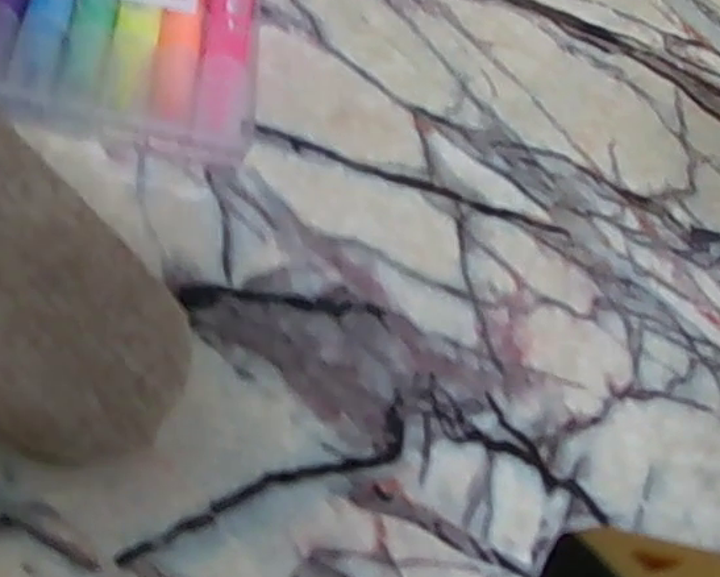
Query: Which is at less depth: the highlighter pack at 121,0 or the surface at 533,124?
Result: highlighter pack at 121,0
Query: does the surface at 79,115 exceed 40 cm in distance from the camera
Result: no
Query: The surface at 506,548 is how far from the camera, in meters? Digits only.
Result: 0.255
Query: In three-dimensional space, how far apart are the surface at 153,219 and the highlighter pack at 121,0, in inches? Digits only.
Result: 3.0
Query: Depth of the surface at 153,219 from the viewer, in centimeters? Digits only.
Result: 25.6
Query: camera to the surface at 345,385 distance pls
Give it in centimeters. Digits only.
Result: 25.8
